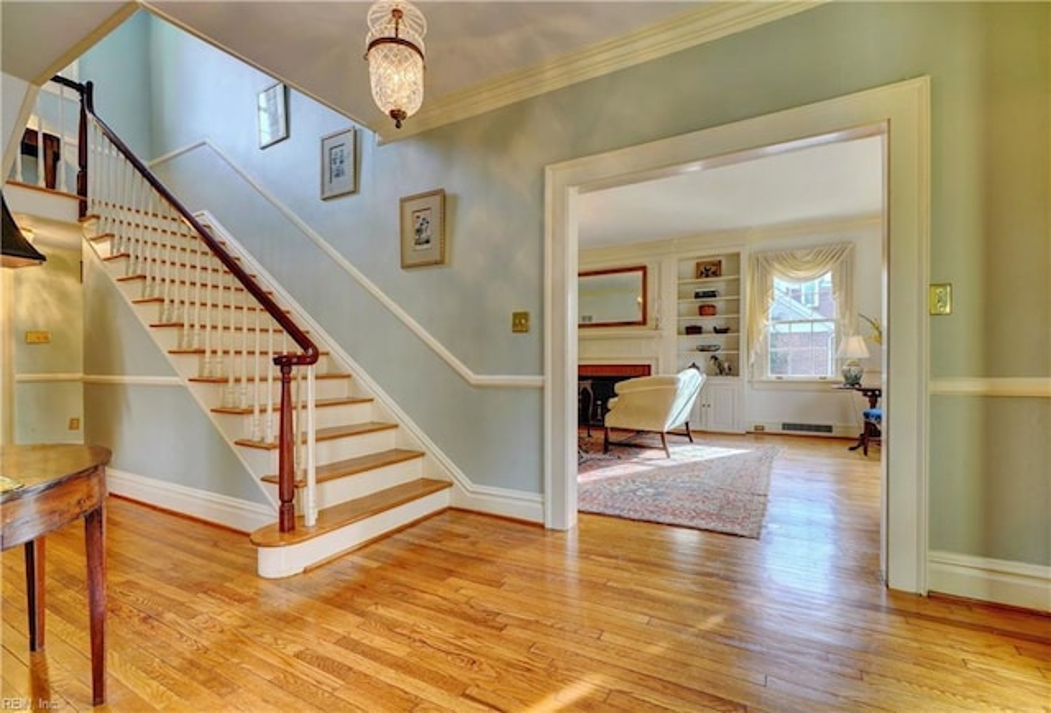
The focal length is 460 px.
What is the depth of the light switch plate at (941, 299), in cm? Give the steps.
Opposite edges: (940, 282), (940, 316)
Physical span ≈ 13.2 cm
Span in the image = 316 - 282 = 34 px
Distance from the camera = focal length * physical span / span in the image = 460 * 13.2 / 34 = 178.6 cm
